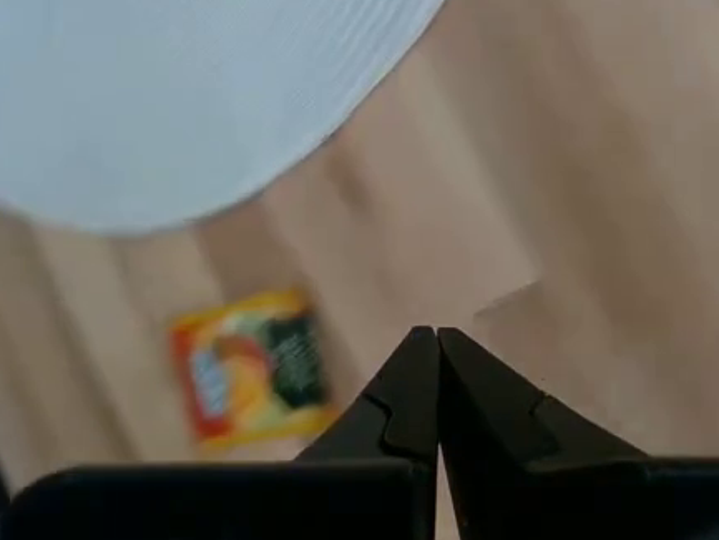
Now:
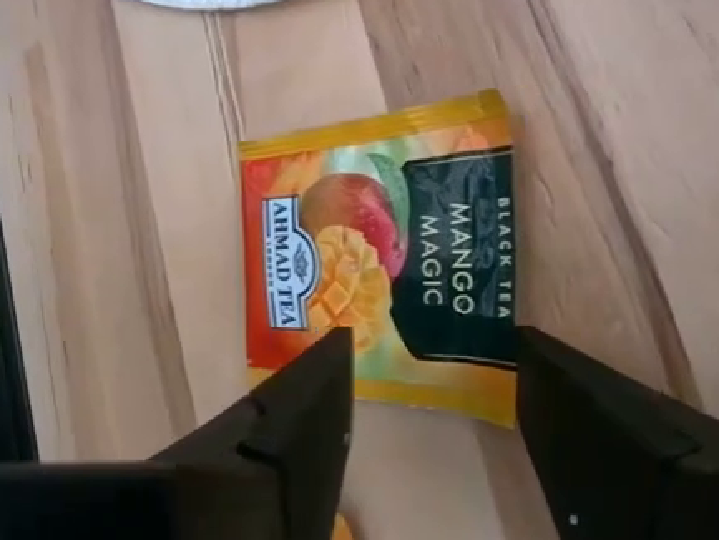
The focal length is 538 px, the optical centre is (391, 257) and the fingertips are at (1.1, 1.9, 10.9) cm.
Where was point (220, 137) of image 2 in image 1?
[128, 309]
